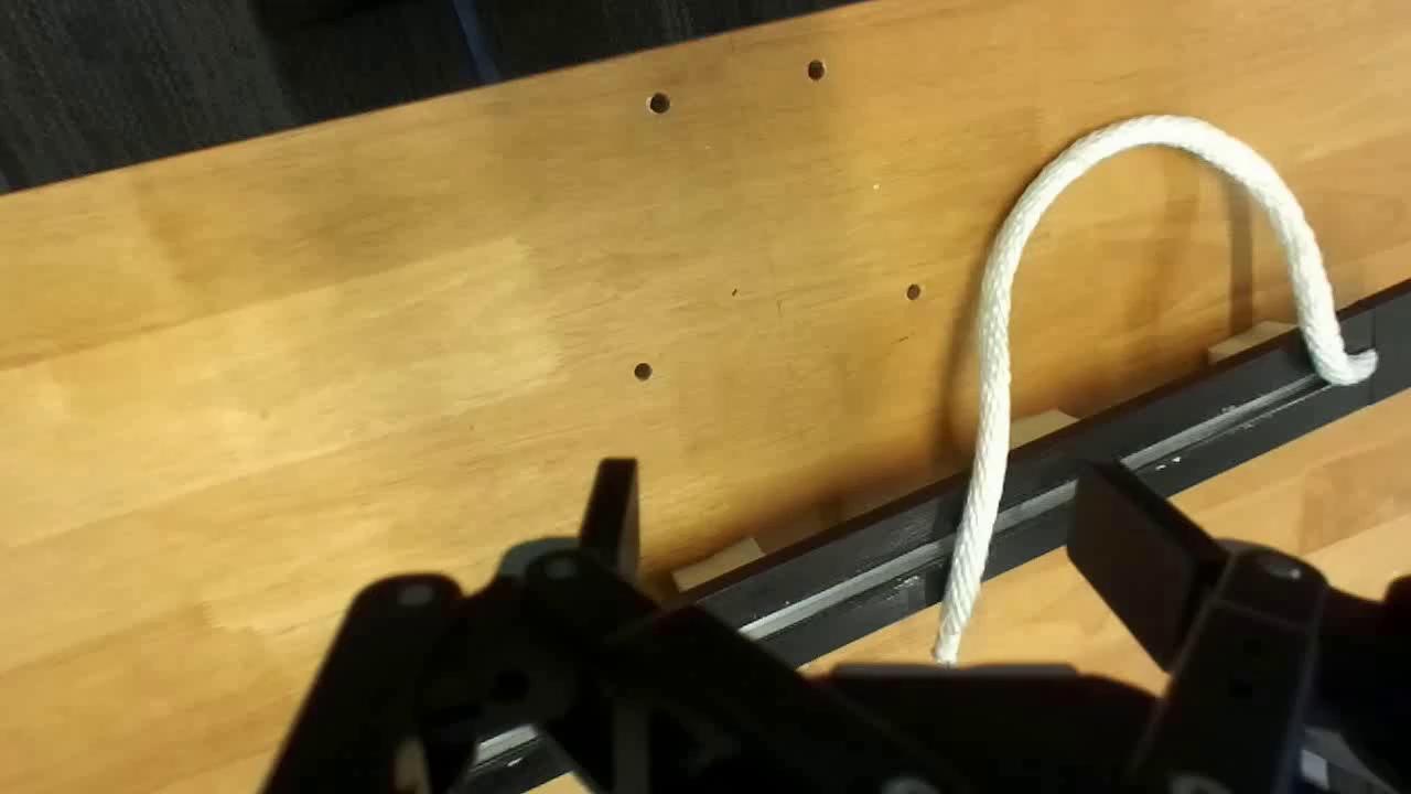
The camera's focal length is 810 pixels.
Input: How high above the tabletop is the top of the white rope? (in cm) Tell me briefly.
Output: Its top is 6.7 centimeters up.
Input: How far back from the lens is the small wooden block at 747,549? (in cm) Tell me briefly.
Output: It's about 47.4 centimeters away.
